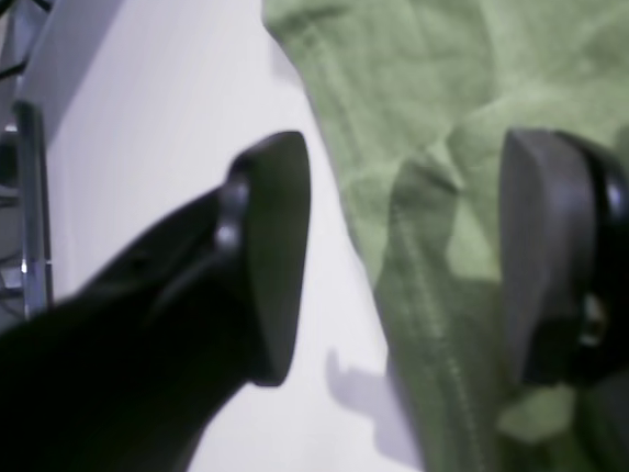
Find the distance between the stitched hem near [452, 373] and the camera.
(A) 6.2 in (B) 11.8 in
(A) 6.2 in
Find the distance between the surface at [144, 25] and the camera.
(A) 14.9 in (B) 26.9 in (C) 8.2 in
(A) 14.9 in
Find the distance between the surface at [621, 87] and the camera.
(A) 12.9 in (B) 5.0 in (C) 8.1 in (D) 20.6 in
(B) 5.0 in
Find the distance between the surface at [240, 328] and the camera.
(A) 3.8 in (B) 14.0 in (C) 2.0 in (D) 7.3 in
(A) 3.8 in
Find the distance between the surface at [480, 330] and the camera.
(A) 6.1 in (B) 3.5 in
(A) 6.1 in
